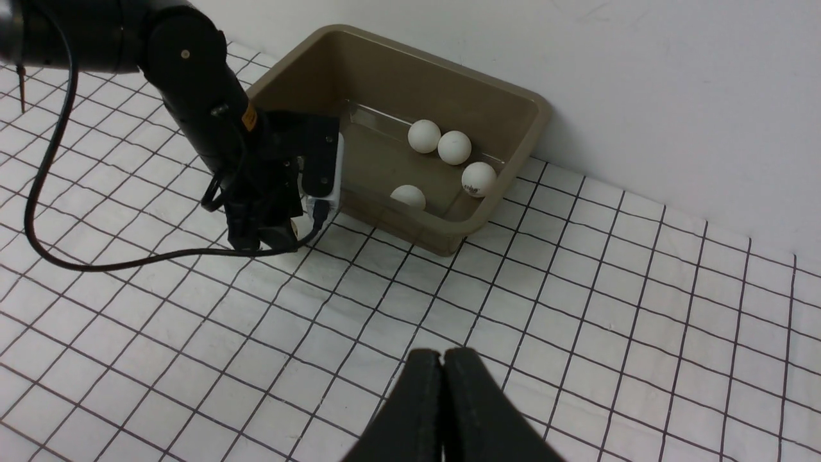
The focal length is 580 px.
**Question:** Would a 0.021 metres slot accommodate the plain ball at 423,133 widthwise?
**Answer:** no

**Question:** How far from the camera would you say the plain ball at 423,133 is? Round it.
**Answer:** 28 inches from the camera.

